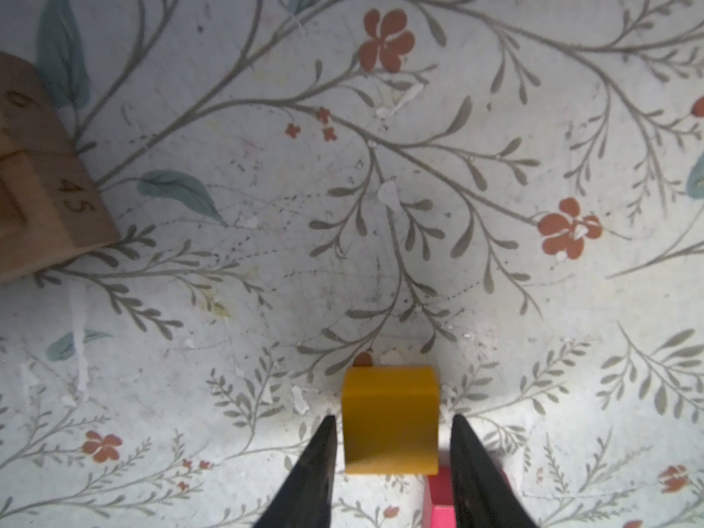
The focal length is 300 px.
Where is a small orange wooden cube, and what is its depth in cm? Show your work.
Location: (408, 416)
Edges: (342, 419), (438, 421)
Size in the image = √((438 - 342)² + (421 - 419)²) = 96 px
Real size ≈ 3.0 cm
Distance = focal length × real size / size in the image = 300 × 3.0 / 96 = 9.4 cm
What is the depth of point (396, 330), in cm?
10.1
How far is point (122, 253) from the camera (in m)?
0.10
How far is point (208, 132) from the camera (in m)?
0.09
